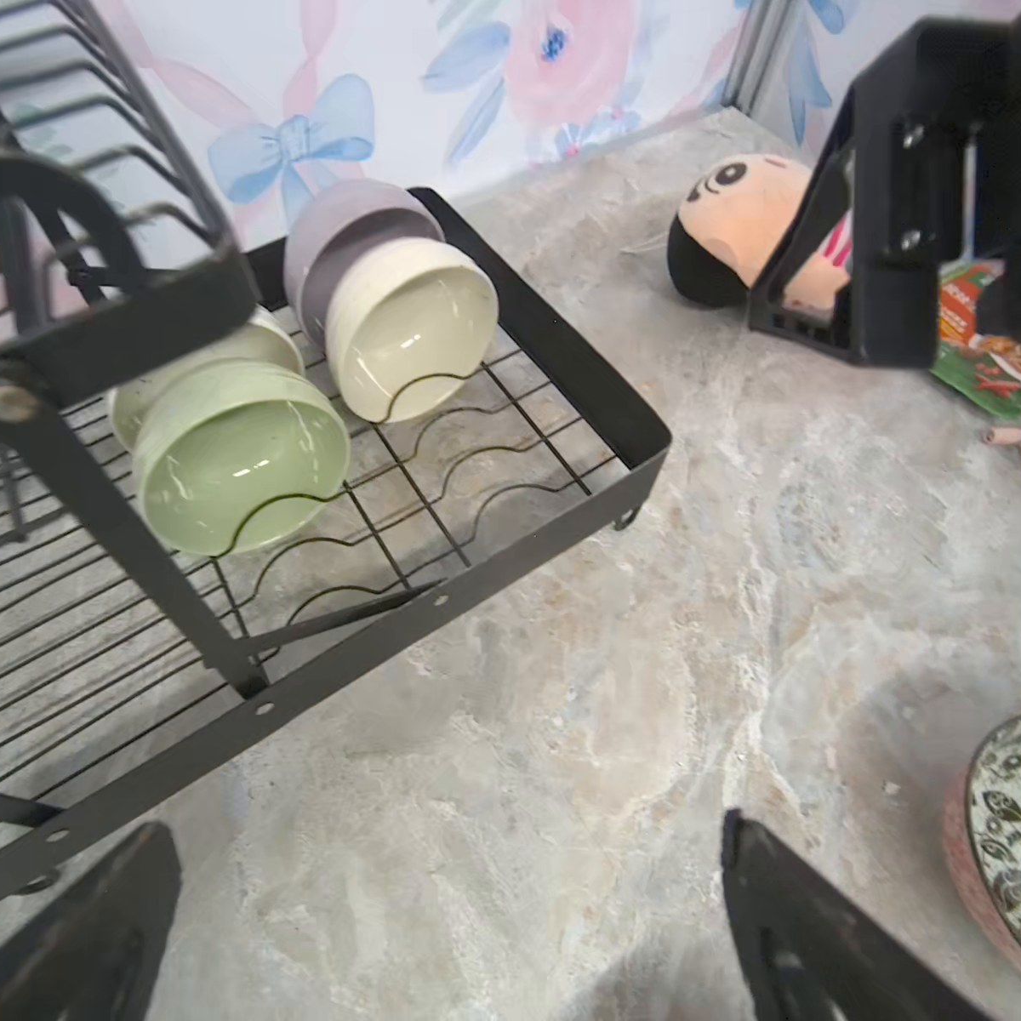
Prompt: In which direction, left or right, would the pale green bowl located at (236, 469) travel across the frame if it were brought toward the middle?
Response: Right.

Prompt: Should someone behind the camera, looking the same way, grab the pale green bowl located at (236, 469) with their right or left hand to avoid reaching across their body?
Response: Left.

